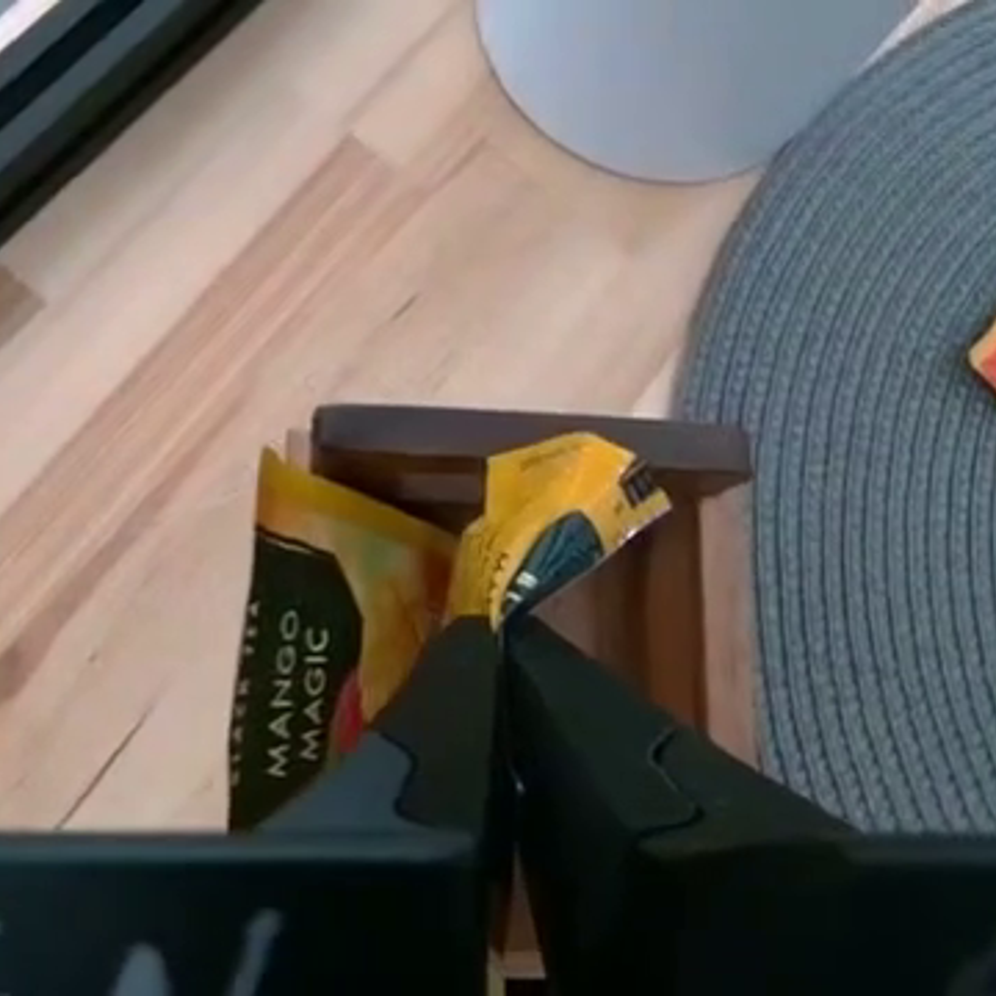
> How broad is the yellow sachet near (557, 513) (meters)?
0.026 meters
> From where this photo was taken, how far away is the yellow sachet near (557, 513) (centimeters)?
10.2 centimeters
